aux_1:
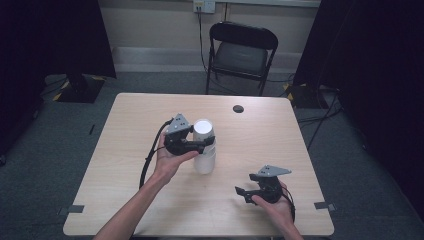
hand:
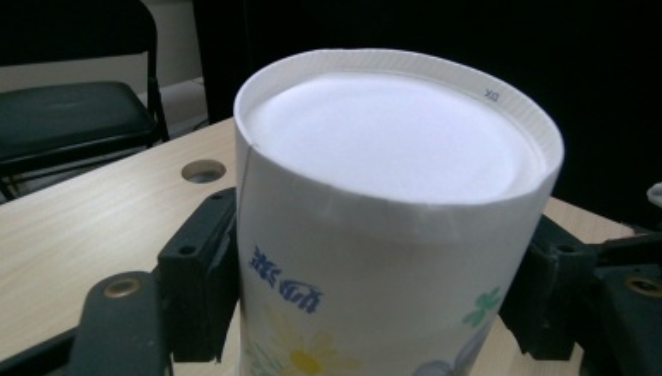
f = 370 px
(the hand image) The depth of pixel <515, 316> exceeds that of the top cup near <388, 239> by 29 mm.
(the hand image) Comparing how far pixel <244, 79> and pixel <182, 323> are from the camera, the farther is pixel <244, 79>.
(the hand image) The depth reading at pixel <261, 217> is 60 mm.
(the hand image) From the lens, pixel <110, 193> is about 373 mm away.
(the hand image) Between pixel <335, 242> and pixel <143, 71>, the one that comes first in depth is pixel <335, 242>.
